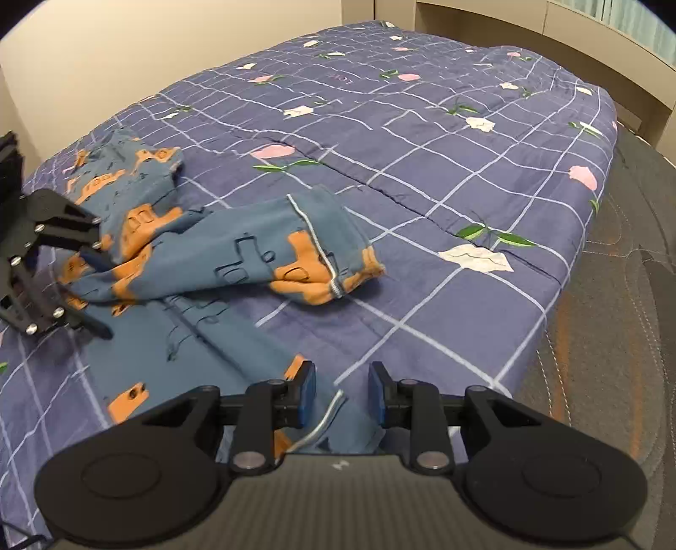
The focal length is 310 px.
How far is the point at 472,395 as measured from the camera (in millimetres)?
83

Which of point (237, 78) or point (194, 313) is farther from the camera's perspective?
point (237, 78)

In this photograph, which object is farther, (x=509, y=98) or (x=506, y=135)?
(x=509, y=98)

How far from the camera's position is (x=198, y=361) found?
0.190m

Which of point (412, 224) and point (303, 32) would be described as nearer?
point (412, 224)

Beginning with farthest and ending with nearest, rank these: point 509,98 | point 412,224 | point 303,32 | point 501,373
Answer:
point 303,32, point 509,98, point 412,224, point 501,373

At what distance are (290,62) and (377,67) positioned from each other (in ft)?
0.698

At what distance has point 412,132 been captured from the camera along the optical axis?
342 mm

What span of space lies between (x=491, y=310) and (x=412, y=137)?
0.244 m

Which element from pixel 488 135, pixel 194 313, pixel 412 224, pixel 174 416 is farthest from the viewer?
pixel 488 135

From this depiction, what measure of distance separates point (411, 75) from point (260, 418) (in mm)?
657

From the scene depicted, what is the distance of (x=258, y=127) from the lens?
1.290 feet

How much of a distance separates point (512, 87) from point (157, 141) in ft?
2.221

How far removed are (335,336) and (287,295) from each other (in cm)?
4.3

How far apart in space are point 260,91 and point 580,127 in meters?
0.578

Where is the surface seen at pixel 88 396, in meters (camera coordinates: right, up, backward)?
(-0.198, -0.081, -0.174)

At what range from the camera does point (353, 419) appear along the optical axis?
5.85 inches

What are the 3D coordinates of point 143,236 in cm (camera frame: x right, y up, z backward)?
(-16.7, 4.7, -22.2)

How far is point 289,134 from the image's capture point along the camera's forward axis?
0.352 m

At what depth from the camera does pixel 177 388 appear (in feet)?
0.596

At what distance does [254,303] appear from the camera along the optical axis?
8.67 inches

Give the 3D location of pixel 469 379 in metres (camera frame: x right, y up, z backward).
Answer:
(0.074, -0.050, -0.166)

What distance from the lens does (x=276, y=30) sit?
120.9cm
